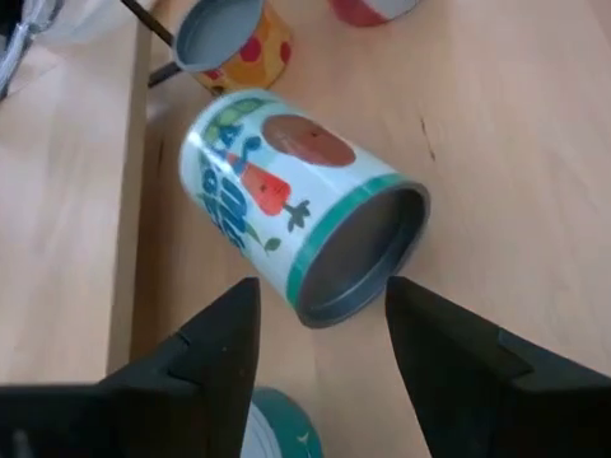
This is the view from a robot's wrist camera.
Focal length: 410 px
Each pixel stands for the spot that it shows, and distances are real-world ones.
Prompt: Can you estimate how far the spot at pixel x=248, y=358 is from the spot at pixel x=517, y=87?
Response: 16.2 cm.

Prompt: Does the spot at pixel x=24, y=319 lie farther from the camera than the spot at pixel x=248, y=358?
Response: Yes.

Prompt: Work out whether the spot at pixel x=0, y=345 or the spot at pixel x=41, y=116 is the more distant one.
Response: The spot at pixel x=41, y=116.

